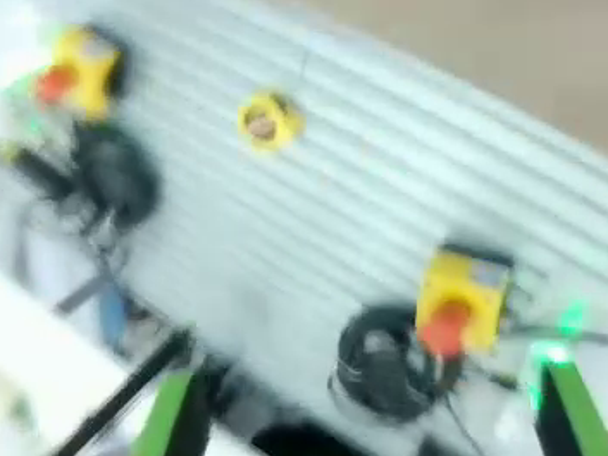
### How far back from the lens is the spot at (353, 148)? Round it.
23 inches

### Is the separation between the spot at (162, 367) and the camera under 20 inches? Reply YES or NO.
NO

### Compute the depth of the spot at (564, 191) in camera coordinates. Round it.
20 inches

### The spot at (357, 126) further away than the spot at (61, 164)? Reply YES or NO.
NO

### Depth reading at the spot at (140, 240)? Round it.
34 inches

### Guess how far the spot at (364, 443) is from the lens. Round it.
32 inches

